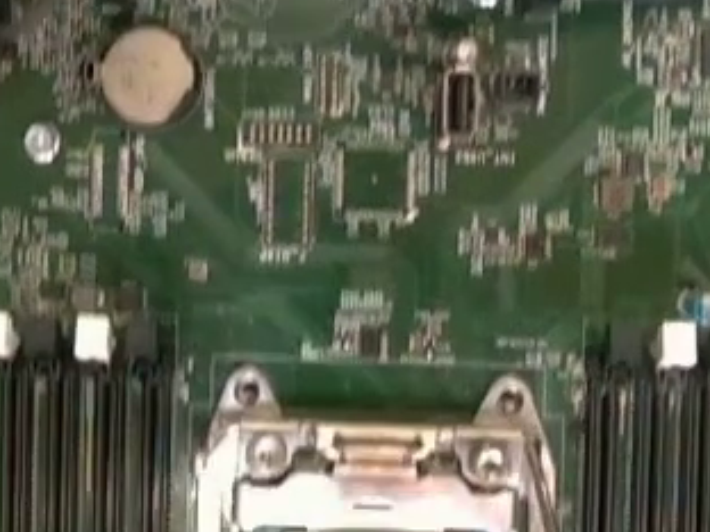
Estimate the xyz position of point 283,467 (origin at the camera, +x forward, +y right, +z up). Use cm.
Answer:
(18.9, -1.5, -4.2)

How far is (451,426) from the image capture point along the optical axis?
0.629ft

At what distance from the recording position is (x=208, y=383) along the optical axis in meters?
0.20

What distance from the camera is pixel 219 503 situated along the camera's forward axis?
19.2 cm

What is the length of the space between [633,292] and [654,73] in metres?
0.05

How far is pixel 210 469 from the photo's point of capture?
0.631ft

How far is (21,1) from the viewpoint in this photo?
0.19 metres

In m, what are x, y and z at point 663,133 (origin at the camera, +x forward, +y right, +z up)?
(0.193, 0.065, 0.028)

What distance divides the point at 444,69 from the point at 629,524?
103 mm

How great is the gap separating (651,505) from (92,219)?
0.437 feet

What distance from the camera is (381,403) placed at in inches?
7.67

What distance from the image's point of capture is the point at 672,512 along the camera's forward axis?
19.3cm

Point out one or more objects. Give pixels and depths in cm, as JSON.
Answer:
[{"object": "cpu cover", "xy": [372, 458], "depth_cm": 18.9}]

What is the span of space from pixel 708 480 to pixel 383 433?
6.9cm

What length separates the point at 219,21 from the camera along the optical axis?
0.19 meters
